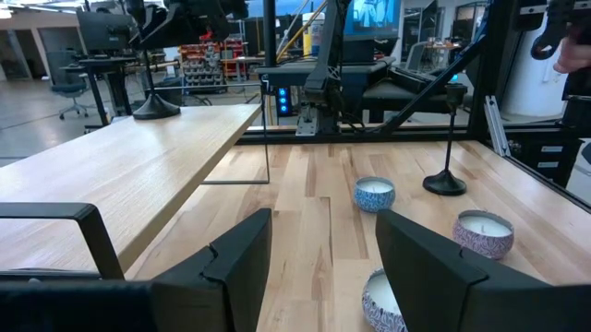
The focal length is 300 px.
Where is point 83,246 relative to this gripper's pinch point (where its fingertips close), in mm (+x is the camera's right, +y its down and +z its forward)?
(-138, 28, 67)

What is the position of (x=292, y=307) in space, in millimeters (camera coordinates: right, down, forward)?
(-6, 149, 317)

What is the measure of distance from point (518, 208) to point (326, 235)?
0.33m

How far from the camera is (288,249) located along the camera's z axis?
41.5 centimetres

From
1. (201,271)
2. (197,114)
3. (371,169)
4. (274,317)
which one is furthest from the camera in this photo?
(371,169)

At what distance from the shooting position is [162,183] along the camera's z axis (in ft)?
0.81

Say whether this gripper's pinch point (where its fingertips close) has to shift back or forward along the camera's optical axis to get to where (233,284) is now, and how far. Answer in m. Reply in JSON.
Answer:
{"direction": "back", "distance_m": 0.048}

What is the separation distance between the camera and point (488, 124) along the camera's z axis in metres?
0.76

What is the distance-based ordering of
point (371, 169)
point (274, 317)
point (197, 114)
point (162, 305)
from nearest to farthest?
point (162, 305)
point (274, 317)
point (197, 114)
point (371, 169)

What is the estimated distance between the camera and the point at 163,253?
1.320ft

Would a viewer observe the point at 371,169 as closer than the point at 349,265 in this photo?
No

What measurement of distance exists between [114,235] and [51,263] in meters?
0.03

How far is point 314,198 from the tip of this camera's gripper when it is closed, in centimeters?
43.9

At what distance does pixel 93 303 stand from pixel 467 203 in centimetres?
57.7

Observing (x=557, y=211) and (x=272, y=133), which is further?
(x=272, y=133)

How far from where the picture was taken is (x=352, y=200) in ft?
1.78

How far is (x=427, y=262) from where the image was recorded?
0.07 m

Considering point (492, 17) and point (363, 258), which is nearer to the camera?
point (363, 258)

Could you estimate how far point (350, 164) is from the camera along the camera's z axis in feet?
2.25

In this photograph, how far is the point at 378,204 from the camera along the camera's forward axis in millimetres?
486

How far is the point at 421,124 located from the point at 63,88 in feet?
13.47

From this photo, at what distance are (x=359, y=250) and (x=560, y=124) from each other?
0.77 m

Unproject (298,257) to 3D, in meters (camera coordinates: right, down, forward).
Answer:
(0.001, 0.120, 0.398)

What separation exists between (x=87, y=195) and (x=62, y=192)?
2.7 centimetres

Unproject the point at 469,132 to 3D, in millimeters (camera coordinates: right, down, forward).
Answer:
(473, -99, 818)

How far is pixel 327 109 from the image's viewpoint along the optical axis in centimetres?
79.3

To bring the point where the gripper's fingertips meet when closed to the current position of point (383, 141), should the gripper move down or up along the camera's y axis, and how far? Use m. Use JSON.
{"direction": "up", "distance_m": 0.093}
